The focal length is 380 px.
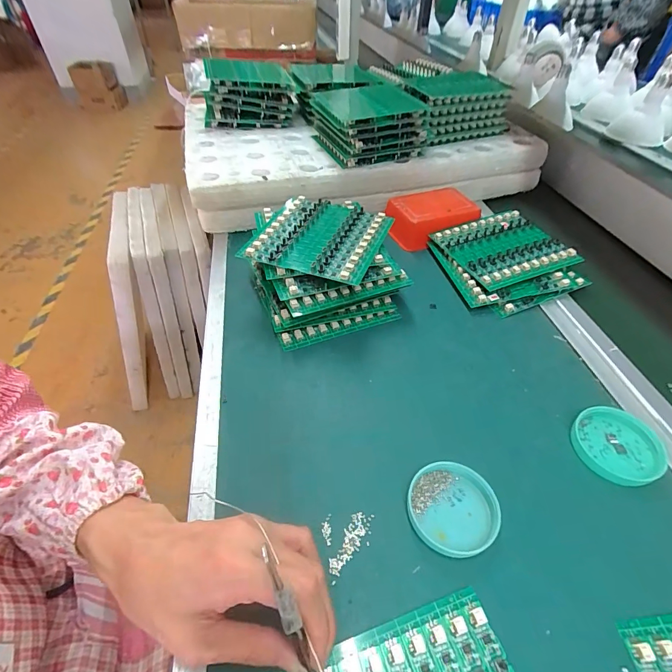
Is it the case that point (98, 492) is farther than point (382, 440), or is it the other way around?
point (382, 440)

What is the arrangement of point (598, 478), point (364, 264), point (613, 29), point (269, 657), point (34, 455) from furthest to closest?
point (613, 29) > point (364, 264) > point (598, 478) > point (34, 455) > point (269, 657)

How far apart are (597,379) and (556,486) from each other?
5.45 inches

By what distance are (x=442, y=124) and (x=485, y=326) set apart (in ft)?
1.21

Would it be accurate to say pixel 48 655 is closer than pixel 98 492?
No

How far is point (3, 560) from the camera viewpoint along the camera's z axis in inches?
10.53

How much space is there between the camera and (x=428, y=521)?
0.28 meters

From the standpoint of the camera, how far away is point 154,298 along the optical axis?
0.94 metres

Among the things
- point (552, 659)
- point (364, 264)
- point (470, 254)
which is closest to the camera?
point (552, 659)

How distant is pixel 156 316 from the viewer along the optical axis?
97.2cm

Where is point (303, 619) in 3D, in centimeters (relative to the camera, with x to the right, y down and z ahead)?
(-1.6, 13.9, 18.6)

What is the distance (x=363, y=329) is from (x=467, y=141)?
415mm

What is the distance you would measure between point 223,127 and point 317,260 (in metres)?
0.42

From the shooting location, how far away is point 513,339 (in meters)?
0.41

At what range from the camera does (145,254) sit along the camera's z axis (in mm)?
874

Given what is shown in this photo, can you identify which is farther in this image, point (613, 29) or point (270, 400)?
point (613, 29)

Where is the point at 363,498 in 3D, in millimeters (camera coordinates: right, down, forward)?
(21, 125, 291)

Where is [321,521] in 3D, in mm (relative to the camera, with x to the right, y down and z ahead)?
(-11, 137, 280)

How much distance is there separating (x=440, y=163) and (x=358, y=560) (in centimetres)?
54.8

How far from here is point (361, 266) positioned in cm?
38.1

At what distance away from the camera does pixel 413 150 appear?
579 millimetres

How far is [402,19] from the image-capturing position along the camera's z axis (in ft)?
6.99

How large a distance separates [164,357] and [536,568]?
1.06 m
